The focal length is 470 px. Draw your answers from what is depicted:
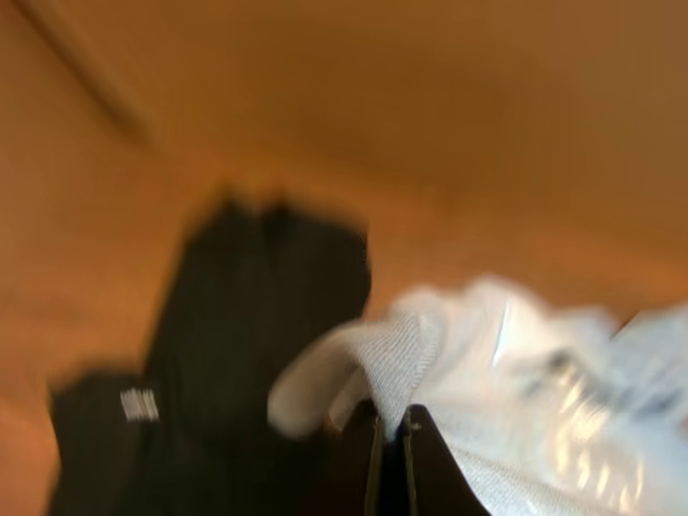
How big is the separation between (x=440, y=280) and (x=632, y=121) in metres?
0.268

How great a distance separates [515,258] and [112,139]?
57.1cm

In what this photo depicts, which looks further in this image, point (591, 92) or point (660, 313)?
point (660, 313)

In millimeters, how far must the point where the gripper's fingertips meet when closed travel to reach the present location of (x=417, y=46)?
384

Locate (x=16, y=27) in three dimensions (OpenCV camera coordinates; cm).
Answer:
(-34.8, -24.6, 53.2)

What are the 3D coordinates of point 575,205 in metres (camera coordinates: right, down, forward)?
(0.298, -0.068, 0.573)

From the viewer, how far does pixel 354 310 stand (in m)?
0.552

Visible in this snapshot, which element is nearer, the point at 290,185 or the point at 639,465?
the point at 639,465

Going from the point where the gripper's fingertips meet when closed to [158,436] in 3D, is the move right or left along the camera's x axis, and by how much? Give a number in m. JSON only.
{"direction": "left", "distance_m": 0.199}

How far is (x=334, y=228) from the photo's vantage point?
1.957 feet

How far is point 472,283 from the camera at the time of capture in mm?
563

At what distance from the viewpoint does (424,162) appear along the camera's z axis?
1.900 ft

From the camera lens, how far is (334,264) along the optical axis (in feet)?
1.887

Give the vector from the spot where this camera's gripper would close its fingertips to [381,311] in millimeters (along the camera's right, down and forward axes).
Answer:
(37, 30, 461)

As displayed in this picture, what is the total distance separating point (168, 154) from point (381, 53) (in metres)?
0.365

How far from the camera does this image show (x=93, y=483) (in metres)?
0.482

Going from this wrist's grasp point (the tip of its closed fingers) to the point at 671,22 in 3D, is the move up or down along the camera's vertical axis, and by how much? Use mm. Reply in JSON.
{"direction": "up", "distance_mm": 204}

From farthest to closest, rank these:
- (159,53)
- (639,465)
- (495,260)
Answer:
(495,260)
(159,53)
(639,465)

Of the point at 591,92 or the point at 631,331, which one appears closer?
the point at 591,92

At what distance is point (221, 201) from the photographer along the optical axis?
0.623m

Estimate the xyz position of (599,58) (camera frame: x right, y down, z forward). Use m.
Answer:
(0.208, -0.163, 0.358)

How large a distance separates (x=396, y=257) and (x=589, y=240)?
255 mm

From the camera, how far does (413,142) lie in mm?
543

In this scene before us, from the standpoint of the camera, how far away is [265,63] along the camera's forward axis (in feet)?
1.595

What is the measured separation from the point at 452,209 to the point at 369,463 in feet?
1.857

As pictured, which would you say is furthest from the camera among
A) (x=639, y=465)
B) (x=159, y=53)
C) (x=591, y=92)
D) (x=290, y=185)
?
(x=290, y=185)

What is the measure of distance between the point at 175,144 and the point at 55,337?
0.943ft
